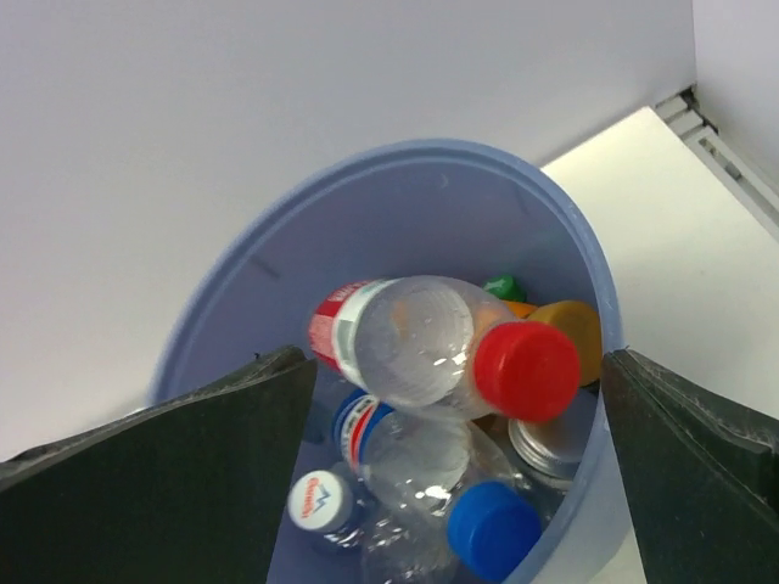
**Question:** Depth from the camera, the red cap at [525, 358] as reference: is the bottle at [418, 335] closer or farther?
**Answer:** Farther.

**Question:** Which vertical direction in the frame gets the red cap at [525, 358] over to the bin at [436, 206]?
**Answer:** Up.

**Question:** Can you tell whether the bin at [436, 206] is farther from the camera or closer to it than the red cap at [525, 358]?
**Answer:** Farther.

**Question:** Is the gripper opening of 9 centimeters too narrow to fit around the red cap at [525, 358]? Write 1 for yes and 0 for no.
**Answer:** 0

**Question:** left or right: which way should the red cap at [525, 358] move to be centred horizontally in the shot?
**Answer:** Left.

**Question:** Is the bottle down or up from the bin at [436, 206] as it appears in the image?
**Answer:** Down.

